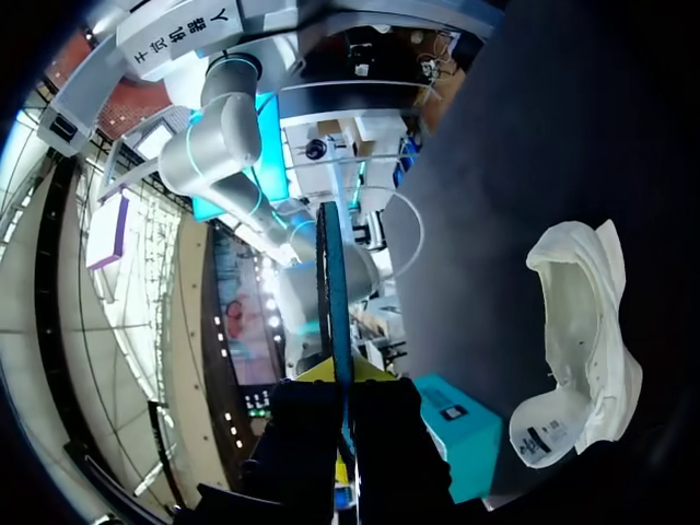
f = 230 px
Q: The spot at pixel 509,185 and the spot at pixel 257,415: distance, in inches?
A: ~303.2 in
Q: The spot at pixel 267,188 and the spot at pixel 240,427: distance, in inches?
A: ~277.2 in
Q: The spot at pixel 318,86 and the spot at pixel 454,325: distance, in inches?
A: ~71.9 in
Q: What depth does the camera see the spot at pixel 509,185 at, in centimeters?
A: ~27.4 cm
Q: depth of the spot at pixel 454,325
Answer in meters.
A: ~0.532 m
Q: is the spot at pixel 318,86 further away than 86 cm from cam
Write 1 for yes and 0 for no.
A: 1
